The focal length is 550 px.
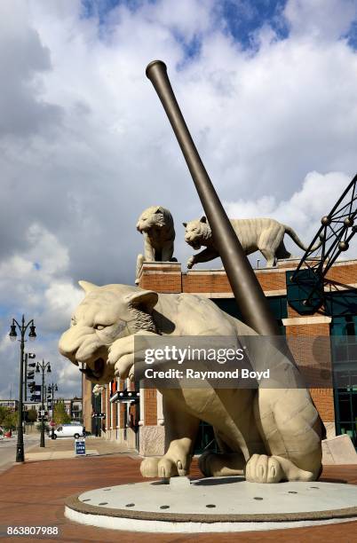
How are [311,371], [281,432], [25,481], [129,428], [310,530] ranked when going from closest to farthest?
[310,530] → [281,432] → [25,481] → [311,371] → [129,428]

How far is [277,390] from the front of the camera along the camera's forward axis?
283 inches

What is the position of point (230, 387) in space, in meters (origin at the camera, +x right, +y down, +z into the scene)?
(0.65, 1.45, 6.84)

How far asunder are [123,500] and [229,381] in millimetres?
1940

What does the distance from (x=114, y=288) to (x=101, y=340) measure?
2.62ft

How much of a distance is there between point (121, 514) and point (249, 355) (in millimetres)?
2630

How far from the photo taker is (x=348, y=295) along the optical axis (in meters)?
20.9

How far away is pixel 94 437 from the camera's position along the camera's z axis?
4959 centimetres

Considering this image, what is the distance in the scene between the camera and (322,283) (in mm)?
20281

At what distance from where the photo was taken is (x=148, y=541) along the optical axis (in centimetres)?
544

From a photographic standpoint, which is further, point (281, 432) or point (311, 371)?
point (311, 371)

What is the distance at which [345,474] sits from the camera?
12.7m

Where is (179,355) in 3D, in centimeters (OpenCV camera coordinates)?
(2, 98, 642)

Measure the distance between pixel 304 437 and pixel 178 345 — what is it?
220cm

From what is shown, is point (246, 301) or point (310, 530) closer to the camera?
point (310, 530)

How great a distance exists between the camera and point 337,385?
67.4 feet

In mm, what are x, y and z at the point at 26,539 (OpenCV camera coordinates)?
(-1642, 2886, 5906)

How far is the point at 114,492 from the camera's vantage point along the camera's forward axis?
7395 mm

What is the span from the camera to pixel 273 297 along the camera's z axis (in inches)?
850

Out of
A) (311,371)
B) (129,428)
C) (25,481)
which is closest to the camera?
(25,481)

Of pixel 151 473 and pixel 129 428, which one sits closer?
pixel 151 473

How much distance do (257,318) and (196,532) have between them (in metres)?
3.11

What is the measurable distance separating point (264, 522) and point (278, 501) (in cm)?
49
